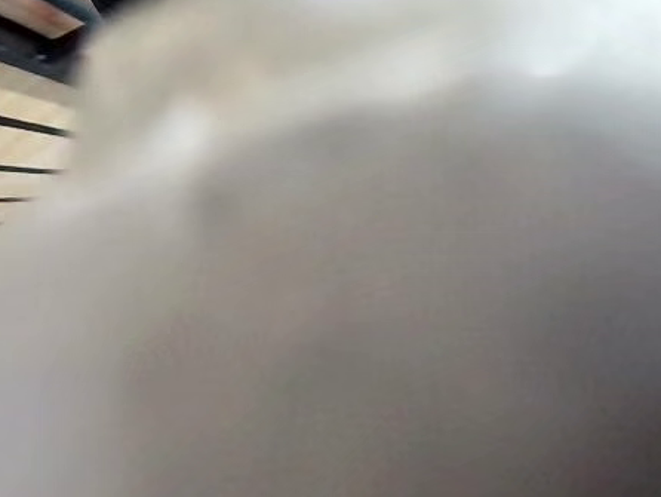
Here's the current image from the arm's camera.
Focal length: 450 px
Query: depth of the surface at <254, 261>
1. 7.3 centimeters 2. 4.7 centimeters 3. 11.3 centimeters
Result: 1
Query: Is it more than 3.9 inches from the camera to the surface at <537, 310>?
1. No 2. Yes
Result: 1
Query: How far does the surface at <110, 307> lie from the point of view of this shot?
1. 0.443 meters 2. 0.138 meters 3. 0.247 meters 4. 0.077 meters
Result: 4
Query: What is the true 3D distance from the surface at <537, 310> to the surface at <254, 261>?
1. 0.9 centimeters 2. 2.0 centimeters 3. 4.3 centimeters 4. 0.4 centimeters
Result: 3
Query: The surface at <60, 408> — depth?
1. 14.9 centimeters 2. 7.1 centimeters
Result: 2
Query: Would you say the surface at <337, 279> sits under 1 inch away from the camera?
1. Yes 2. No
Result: 2
